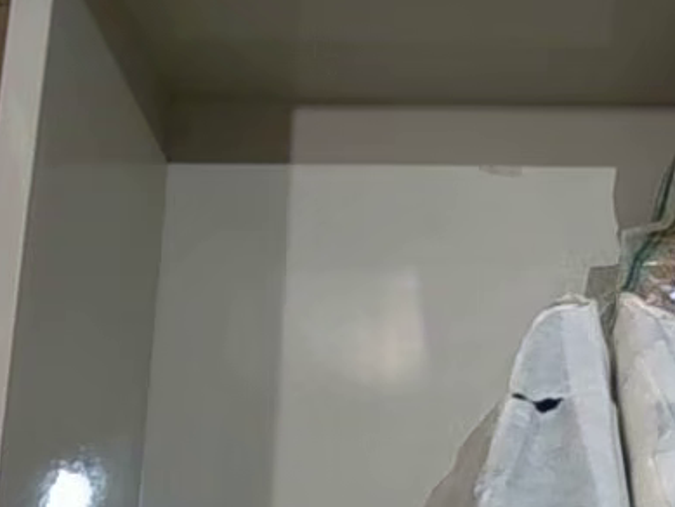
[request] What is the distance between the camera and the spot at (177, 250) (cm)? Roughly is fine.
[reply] 58 cm from the camera.
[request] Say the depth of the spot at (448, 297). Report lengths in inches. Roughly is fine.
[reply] The spot at (448, 297) sits about 22 in away.
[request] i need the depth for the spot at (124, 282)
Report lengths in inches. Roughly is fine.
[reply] Approximately 21 in.
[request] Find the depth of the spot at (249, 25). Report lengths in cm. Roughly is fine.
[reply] Looks like 53 cm.
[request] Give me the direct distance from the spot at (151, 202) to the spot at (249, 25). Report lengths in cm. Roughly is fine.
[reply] It comes to 10 cm.
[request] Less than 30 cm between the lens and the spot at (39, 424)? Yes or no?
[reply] No.
